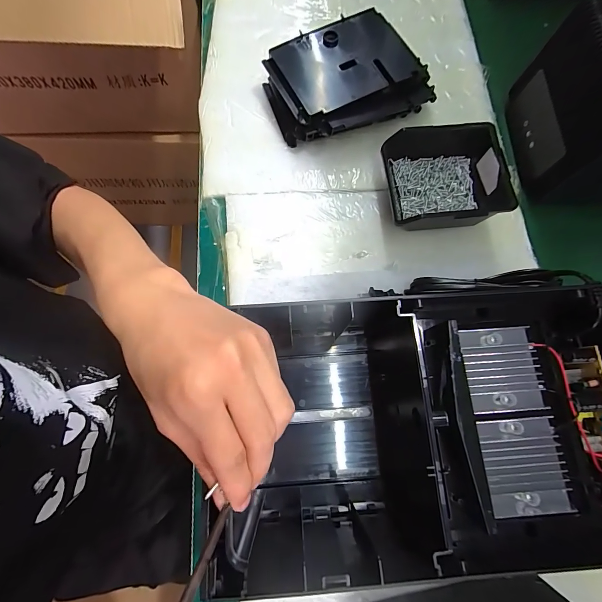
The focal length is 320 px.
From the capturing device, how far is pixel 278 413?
0.169m

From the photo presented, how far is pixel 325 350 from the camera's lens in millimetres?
365

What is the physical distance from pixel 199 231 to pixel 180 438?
31.1 centimetres

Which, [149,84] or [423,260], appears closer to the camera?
[423,260]

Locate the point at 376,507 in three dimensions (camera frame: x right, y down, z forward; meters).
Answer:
(0.075, 0.207, 0.319)

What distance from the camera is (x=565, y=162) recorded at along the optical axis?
1.270 feet

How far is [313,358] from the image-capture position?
14.34 inches

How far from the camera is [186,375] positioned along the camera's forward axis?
0.144 m

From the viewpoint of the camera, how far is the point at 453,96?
0.484 meters

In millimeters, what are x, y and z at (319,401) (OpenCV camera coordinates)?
(21, 112, 355)

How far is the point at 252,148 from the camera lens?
1.462 feet

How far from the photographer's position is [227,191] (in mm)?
424

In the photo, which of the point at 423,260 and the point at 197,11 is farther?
the point at 197,11

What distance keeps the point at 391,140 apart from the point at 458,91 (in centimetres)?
20.1

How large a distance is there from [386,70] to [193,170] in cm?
65.4

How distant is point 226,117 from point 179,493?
50.6 cm

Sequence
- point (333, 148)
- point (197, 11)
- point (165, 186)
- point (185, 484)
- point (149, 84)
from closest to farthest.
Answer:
point (185, 484)
point (333, 148)
point (197, 11)
point (149, 84)
point (165, 186)

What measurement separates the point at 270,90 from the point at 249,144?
9.1cm

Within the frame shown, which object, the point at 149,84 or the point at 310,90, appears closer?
the point at 310,90

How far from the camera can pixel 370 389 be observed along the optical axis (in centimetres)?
36.1

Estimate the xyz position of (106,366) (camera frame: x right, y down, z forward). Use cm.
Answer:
(-19.1, 6.4, 31.4)

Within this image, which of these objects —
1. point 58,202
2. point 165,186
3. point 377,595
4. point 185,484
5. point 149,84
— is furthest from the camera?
point 165,186

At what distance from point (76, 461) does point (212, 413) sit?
0.722 ft
